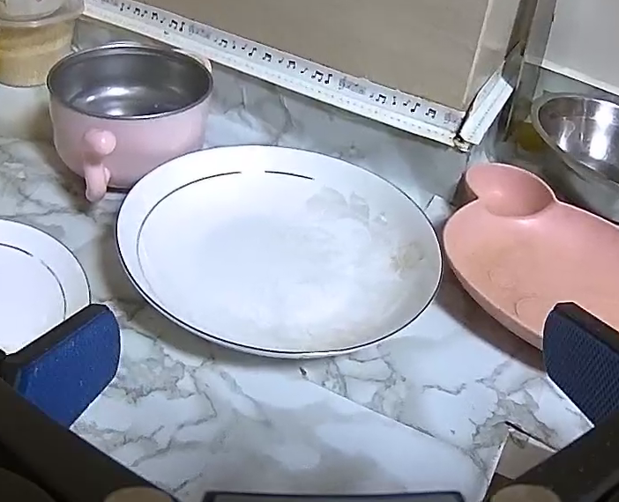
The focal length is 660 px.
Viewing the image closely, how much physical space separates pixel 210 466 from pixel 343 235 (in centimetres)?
19.9

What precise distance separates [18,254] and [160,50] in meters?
0.208

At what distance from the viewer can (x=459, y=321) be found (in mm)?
414

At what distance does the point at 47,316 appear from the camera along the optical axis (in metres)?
0.359

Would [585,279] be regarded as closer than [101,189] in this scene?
No

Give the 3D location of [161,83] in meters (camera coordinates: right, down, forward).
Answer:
(-0.118, -0.131, 0.501)

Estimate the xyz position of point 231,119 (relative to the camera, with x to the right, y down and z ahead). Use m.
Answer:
(-0.069, -0.115, 0.567)

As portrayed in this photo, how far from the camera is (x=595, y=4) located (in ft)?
1.964

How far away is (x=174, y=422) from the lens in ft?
1.065

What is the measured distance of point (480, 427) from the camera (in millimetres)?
346

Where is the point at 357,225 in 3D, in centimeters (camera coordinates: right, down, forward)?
(3.3, -1.7, 46.1)

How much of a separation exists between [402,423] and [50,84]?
0.326 m

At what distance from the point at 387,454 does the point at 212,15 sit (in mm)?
396

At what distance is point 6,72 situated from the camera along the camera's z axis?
0.554 metres

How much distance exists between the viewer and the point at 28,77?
56.2 cm

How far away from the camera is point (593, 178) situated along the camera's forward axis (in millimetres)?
495

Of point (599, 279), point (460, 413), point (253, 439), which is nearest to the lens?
point (253, 439)

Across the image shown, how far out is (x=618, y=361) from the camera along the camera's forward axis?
108mm

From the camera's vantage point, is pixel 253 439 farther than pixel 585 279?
No

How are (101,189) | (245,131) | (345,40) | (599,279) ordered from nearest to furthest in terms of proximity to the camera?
(101,189), (599,279), (345,40), (245,131)

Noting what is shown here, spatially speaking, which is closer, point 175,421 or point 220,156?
point 175,421

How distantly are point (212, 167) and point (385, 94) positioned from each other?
0.151 meters

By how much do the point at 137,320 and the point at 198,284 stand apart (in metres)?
0.048
